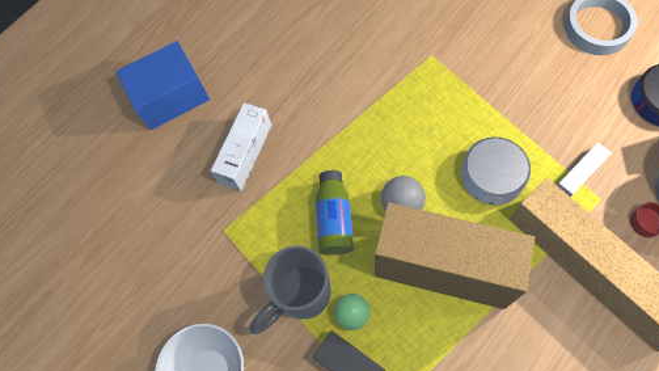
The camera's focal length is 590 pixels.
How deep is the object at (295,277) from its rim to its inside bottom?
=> 8.4 cm
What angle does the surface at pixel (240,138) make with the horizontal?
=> 0°
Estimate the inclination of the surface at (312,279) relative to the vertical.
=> 89°
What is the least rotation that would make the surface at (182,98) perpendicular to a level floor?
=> 0°
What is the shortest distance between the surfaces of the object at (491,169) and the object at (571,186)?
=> 3.8 cm
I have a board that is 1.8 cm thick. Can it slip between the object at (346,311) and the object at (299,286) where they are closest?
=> nope
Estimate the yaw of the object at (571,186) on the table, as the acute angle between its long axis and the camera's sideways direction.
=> 44°
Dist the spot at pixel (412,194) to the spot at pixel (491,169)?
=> 11.3 cm
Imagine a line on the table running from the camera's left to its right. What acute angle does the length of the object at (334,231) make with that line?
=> 86°
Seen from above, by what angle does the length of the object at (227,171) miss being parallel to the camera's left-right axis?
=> 69°
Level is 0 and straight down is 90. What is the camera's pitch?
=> 69°
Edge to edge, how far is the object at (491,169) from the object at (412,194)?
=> 5.7 cm
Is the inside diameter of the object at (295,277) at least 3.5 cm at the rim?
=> yep
